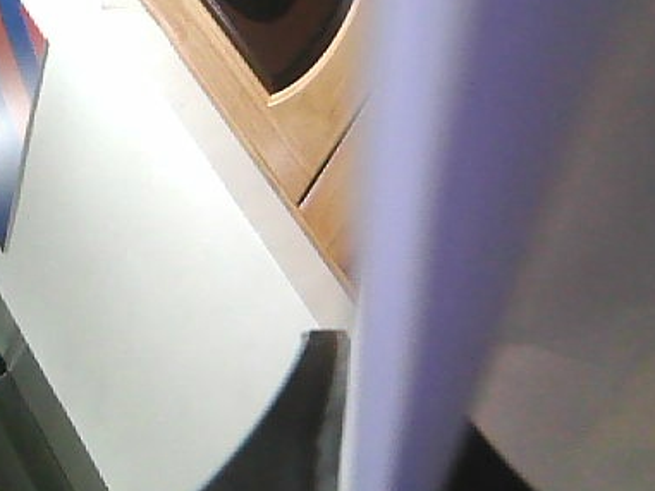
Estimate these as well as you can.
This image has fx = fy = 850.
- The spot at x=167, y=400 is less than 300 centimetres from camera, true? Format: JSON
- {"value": true}
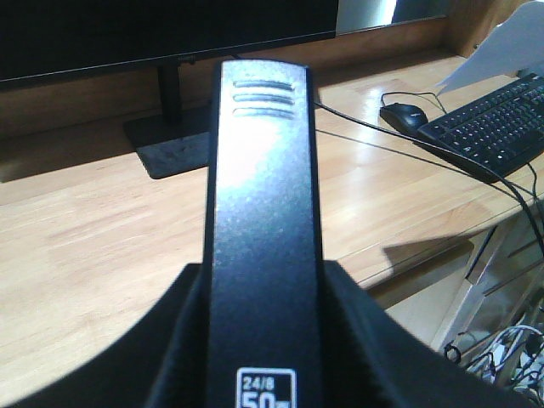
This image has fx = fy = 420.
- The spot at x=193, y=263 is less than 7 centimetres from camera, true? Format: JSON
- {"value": false}
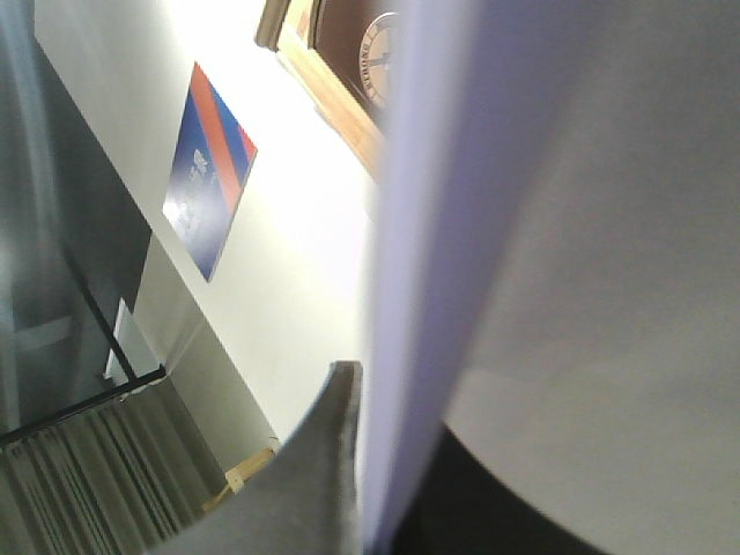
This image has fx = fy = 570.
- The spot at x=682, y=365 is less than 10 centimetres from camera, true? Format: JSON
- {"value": false}
